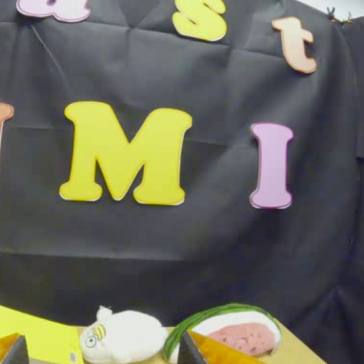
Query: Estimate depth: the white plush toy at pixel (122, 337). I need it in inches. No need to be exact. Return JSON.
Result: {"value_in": 21}
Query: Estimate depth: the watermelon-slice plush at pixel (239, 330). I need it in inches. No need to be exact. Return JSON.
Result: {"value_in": 24}
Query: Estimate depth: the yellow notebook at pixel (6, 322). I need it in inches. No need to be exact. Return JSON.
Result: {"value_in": 19}
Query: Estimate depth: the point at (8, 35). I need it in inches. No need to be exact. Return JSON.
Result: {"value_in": 29}
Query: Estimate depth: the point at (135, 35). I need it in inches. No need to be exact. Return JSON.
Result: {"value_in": 34}
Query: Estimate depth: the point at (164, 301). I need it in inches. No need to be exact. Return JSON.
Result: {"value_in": 35}
